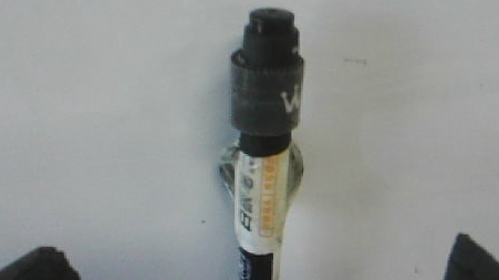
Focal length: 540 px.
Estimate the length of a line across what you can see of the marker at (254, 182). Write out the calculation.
True span ≈ 2.7 cm
Opposite edges: (225, 182), (299, 182)
Span in pixels = 299 − 225 = 74 px
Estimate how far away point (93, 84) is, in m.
0.183
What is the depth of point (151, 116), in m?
0.189
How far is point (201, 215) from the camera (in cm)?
21.2
